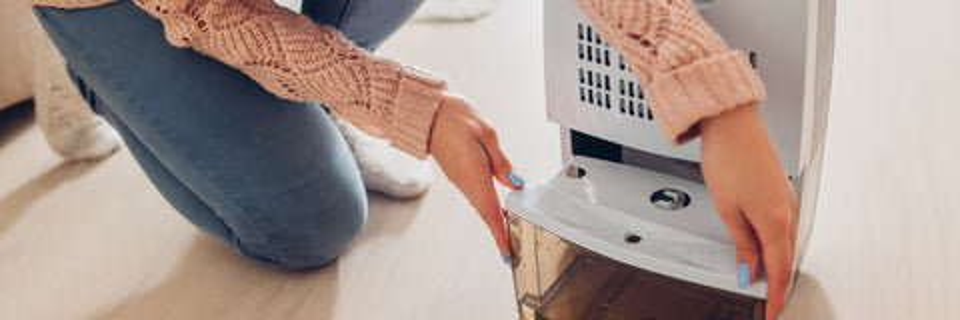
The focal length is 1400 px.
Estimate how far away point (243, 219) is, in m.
1.427
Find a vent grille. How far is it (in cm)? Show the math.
Location: (609, 79)
Edges: (577, 25), (645, 121)
Size in the image = √((645 − 577)² + (121 − 25)²) = 118 px
Actual size ≈ 10.0 cm
Distance = focal length × actual size ÷ size in the image = 1400 × 10.0 ÷ 118 = 118.6 cm
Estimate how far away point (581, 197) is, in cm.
121.3
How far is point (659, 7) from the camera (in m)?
1.047
